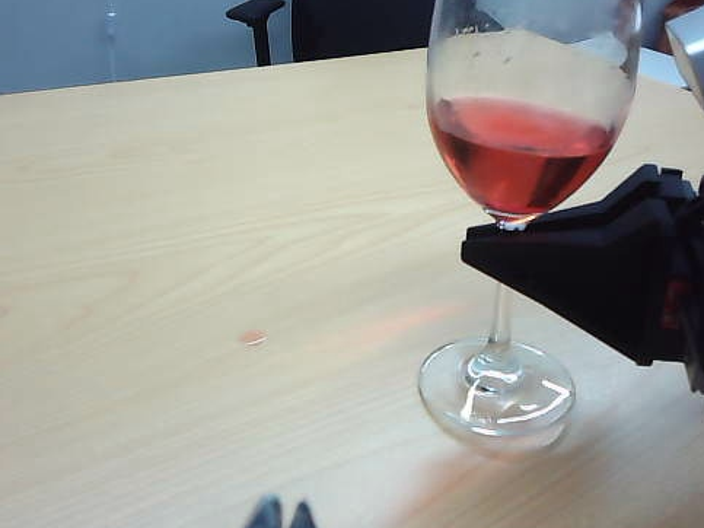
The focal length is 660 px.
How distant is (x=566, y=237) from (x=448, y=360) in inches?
4.65

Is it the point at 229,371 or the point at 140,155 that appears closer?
the point at 229,371

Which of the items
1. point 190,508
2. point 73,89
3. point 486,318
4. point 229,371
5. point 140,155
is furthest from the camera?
point 73,89

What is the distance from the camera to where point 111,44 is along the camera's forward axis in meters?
1.781

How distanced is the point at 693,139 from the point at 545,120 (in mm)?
546

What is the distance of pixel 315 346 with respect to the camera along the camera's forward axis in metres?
0.359

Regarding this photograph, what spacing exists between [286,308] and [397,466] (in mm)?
129

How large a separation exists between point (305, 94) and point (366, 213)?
0.288 metres

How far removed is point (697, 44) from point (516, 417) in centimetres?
18.8

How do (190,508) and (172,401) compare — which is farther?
(172,401)

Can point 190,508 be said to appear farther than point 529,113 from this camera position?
Yes

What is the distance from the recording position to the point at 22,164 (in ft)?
1.757

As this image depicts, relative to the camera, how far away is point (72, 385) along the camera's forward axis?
324 mm

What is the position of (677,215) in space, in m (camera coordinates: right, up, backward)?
(0.120, 0.018, -0.246)

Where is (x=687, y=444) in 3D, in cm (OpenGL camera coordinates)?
(15.8, -8.5, -31.4)

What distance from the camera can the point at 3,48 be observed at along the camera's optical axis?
1.645m

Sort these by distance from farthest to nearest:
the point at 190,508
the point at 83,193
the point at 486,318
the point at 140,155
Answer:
the point at 140,155 > the point at 83,193 > the point at 486,318 > the point at 190,508

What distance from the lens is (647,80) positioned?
0.864 m

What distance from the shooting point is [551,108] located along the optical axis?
222mm

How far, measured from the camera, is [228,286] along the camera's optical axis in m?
0.405

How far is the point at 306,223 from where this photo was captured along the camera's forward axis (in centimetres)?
48.0

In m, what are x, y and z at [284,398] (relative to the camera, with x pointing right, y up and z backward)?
(-0.033, -0.066, -0.324)

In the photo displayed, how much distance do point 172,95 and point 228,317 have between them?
1.337ft
